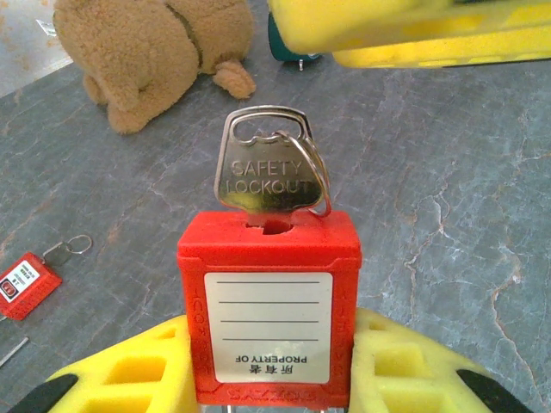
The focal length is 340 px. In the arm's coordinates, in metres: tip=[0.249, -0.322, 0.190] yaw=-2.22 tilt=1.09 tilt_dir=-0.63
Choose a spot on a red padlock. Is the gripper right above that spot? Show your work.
Red padlock: at (269, 311)
Spot straight below the gripper: (275, 332)
Error right in the image ≈ 0.000 m
Error up in the image ≈ -0.004 m
Image right, in the arm's axes = (cos(yaw), sin(yaw)) = (cos(-2.22), sin(-2.22)) = (-0.605, -0.797)
Image up, in the arm's axes = (-sin(yaw), cos(yaw)) = (0.797, -0.605)
Move = error right × image right + error up × image up = 0.000 × (-0.605, -0.797) + (-0.004) × (0.797, -0.605) = (-0.003, 0.002) m
Goal = tip + move = (0.249, -0.322) + (-0.003, 0.002) = (0.246, -0.320) m
Distance to move = √((-0.003)² + 0.002²) = 0.004 m
Lined up (within 0.02 m)? 0.004 < 0.02, so yes
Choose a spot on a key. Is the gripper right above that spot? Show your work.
Key: at (263, 172)
Spot straight below the gripper: (275, 332)
Error right in the image ≈ 0.000 m
Error up in the image ≈ 0.019 m
Image right, in the arm's axes = (cos(yaw), sin(yaw)) = (cos(-2.22), sin(-2.22)) = (-0.605, -0.797)
Image up, in the arm's axes = (-sin(yaw), cos(yaw)) = (0.797, -0.605)
Move = error right × image right + error up × image up = 0.000 × (-0.605, -0.797) + 0.019 × (0.797, -0.605) = (0.015, -0.011) m
Goal = tip + move = (0.249, -0.322) + (0.015, -0.011) = (0.264, -0.333) m
Distance to move = √(0.015² + (-0.011)²) = 0.019 m
Lined up (within 0.02 m)? 0.019 < 0.02, so yes
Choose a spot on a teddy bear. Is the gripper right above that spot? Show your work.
Teddy bear: at (147, 52)
Spot straight below the gripper: (275, 332)
Error right in the image ≈ -0.139 m
Error up in the image ≈ 0.317 m
Image right, in the arm's axes = (cos(yaw), sin(yaw)) = (cos(-2.22), sin(-2.22)) = (-0.605, -0.797)
Image up, in the arm's axes = (-sin(yaw), cos(yaw)) = (0.797, -0.605)
Move = error right × image right + error up × image up = -0.139 × (-0.605, -0.797) + 0.317 × (0.797, -0.605) = (0.337, -0.081) m
Goal = tip + move = (0.249, -0.322) + (0.337, -0.081) = (0.586, -0.403) m
Distance to move = √(0.337² + (-0.081)²) = 0.347 m
Lined up (within 0.02 m)? 0.347 ≥ 0.02, so no
